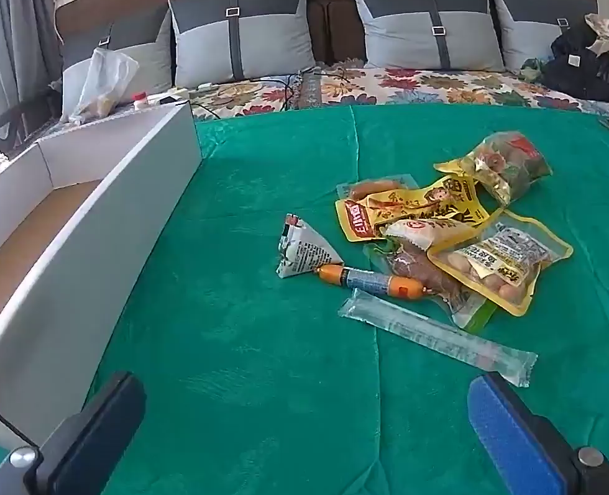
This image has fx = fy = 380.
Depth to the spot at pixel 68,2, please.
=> It's 136.5 cm away.
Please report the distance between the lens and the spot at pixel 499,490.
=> Its depth is about 15.3 cm.
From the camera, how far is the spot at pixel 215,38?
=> 131.6 cm or so.
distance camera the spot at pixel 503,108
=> Depth: 51.6 cm.
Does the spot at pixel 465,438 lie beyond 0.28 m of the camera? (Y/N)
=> N
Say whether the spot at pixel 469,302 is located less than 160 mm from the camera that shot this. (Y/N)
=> N
